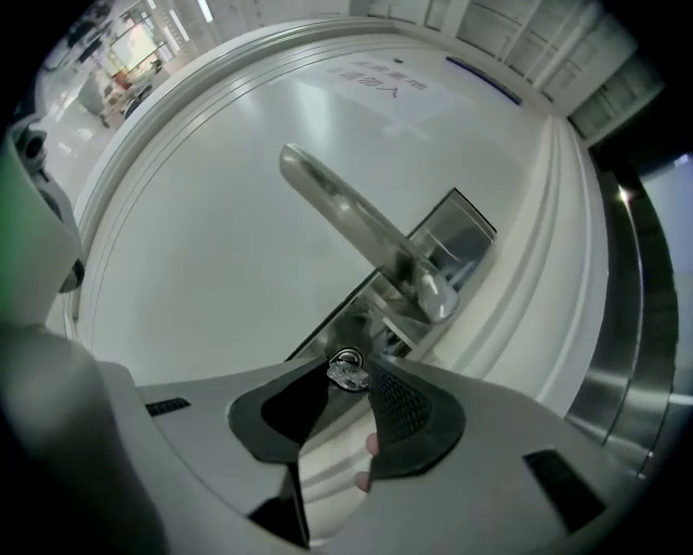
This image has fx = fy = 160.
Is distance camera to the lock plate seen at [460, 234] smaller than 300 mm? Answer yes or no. Yes.
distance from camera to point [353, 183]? Approximately 152 mm.
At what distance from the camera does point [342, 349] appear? Approximately 122 mm.
